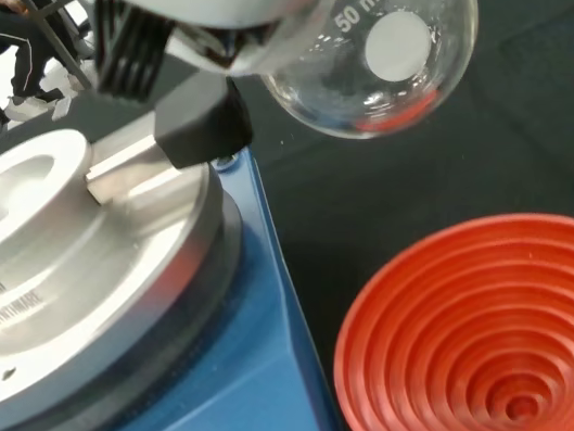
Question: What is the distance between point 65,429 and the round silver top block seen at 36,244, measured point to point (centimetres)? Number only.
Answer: 5.9

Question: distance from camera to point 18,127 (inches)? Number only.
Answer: 29.3

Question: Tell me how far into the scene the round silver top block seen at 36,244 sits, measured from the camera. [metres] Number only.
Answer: 0.217

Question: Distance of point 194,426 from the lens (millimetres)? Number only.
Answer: 203

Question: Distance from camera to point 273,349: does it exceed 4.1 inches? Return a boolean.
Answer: true

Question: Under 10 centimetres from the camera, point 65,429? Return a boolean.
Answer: false

